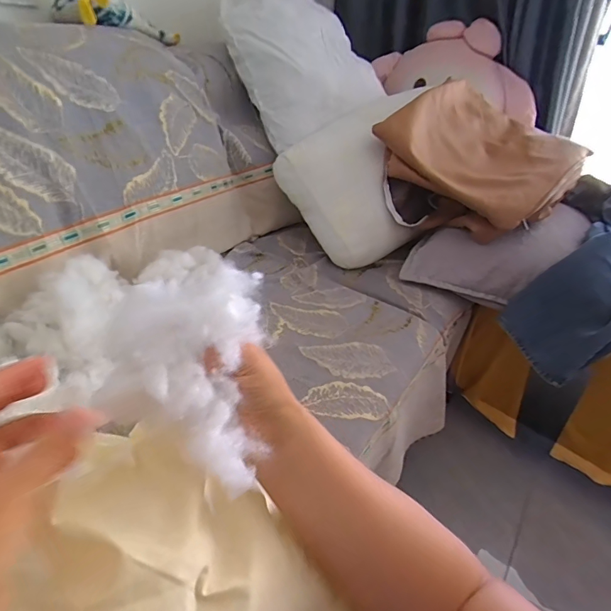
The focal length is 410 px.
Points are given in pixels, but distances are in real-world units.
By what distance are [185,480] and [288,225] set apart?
1026 mm

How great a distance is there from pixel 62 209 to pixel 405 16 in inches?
60.57

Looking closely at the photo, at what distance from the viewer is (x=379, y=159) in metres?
1.052

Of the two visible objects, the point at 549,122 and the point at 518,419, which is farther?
the point at 549,122

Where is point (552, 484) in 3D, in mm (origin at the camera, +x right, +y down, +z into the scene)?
(692, 502, 1141)

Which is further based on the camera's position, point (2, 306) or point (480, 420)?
point (480, 420)

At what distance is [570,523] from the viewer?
3.623 ft

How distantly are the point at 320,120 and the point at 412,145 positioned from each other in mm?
307

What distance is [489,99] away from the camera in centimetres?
142.9

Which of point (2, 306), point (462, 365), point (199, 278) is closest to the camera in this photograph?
point (2, 306)

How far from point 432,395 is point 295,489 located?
70.0 centimetres

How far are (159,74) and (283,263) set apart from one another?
555 mm

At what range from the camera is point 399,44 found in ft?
5.566

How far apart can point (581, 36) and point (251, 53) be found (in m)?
0.950

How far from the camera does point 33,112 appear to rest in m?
0.748

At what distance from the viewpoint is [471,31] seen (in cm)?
148.7

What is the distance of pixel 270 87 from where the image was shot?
112.7cm

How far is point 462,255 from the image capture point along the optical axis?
100.1 cm

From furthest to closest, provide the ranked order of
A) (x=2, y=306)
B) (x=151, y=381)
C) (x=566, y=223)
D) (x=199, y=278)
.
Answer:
(x=566, y=223)
(x=199, y=278)
(x=2, y=306)
(x=151, y=381)

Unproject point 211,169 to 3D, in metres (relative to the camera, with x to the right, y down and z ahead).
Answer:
(-0.239, -0.347, 1.039)

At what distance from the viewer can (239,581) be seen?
26.9 centimetres

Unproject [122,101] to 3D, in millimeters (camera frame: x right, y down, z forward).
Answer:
(-400, -446, 892)

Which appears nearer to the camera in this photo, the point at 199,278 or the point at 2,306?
the point at 2,306
